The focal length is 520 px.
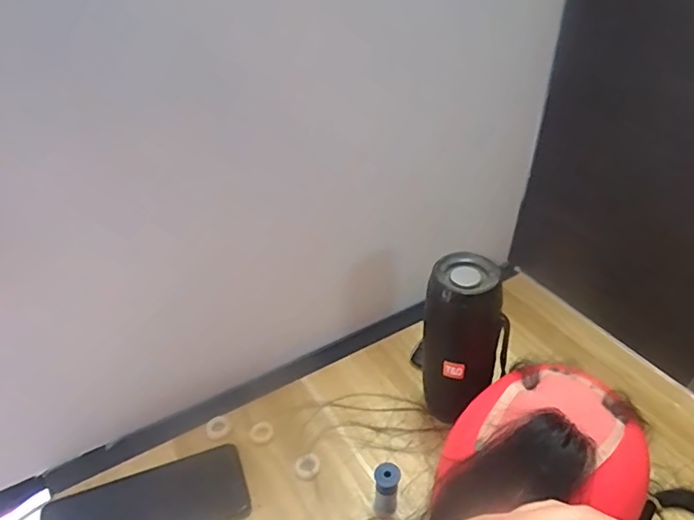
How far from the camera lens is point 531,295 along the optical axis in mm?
671

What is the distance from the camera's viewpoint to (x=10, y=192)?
260mm

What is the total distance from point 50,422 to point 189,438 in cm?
11.5

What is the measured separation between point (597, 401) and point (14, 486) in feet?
1.72

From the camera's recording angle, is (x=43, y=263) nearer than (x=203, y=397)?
Yes

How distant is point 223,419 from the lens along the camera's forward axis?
54.4cm

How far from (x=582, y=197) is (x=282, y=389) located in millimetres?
425

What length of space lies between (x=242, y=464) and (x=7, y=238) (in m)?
0.30

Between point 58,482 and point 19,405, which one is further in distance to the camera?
point 58,482

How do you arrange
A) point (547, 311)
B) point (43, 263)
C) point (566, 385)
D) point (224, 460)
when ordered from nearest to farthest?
point (43, 263) → point (566, 385) → point (224, 460) → point (547, 311)

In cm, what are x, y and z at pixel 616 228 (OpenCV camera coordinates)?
(32.9, -3.7, 60.0)

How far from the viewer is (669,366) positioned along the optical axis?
56.9 centimetres

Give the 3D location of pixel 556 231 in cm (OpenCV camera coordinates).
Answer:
(27.8, -3.6, 66.1)

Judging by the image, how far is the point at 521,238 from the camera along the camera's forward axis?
0.70m

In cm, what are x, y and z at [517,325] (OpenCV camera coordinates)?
(22.1, 8.6, 64.4)

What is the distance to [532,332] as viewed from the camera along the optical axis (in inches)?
25.04

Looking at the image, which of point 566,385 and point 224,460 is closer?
point 566,385

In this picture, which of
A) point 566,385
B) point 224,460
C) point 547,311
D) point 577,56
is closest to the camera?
point 566,385

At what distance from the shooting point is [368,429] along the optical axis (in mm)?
532

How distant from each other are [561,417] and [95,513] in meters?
0.40

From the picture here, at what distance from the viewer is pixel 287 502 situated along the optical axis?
475mm

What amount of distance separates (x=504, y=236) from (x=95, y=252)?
0.52 m

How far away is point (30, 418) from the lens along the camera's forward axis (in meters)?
0.47
